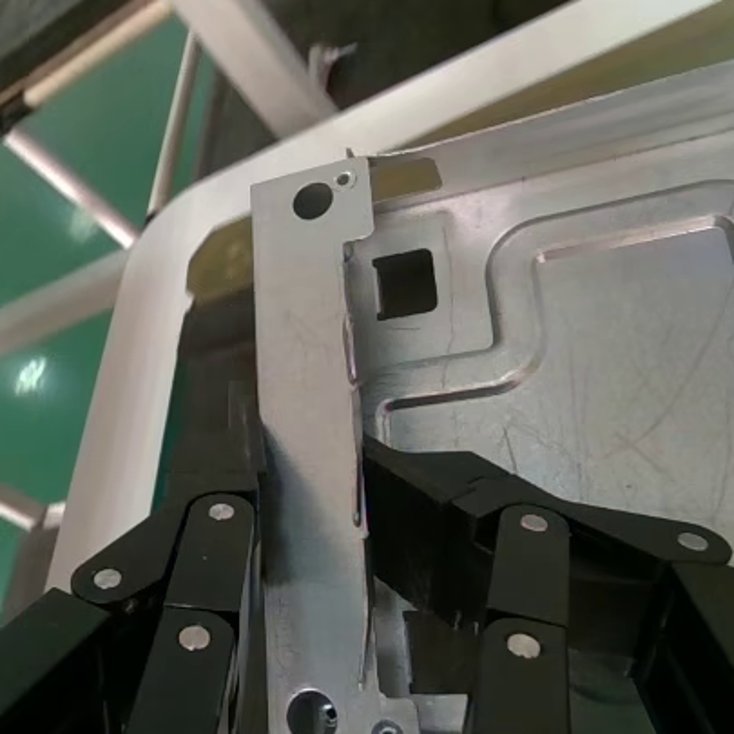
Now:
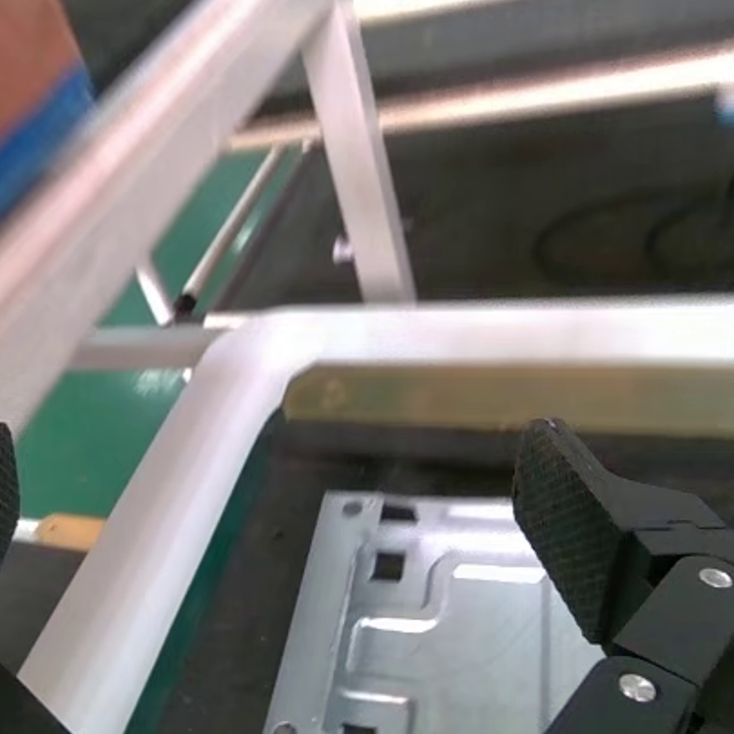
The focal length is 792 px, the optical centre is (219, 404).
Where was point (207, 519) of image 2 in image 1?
[159, 450]
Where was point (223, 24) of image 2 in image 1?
out of view
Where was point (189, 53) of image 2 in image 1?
out of view
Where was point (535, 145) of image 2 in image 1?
out of view
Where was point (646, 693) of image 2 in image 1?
on the gripper
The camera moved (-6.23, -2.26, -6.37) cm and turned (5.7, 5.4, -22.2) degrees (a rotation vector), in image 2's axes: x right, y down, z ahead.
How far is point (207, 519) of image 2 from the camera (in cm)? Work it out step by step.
In image 1: (159, 450)
Lens distortion: small
Corrected for the turn = (159, 450) rotated by (-5.7, -5.4, 22.2) degrees = (55, 488)
Disparity in x = 55 - 207 = -152 px
Pixels from centre = 55 - 219 = -164 px
Depth = (focal length * move right - pixels from centre * move ahead) / disparity = (792 * (-6.23) - (-164) * (-6.37)) / (-152) = (-4934.16 - 1044.68) / (-152) = -5978.84 / (-152) = 39.3 cm
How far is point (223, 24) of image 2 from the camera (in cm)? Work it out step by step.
In image 1: out of view, so can't triangulate
Estimated depth: about 30.7 cm
